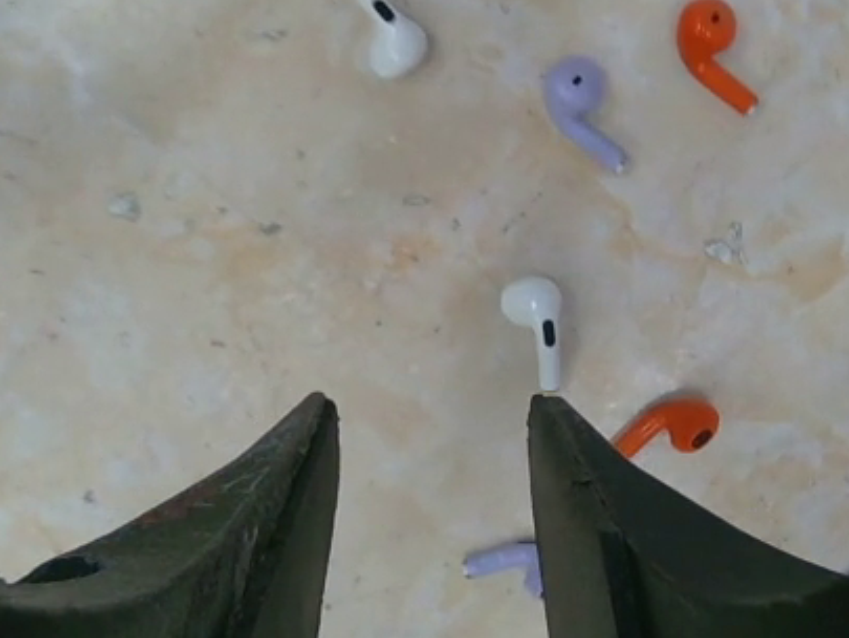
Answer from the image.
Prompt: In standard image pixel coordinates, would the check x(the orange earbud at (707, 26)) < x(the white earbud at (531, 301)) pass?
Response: no

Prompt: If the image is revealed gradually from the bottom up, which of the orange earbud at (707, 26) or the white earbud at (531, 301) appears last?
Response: the orange earbud

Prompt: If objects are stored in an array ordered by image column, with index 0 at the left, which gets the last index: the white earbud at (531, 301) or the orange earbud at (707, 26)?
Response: the orange earbud

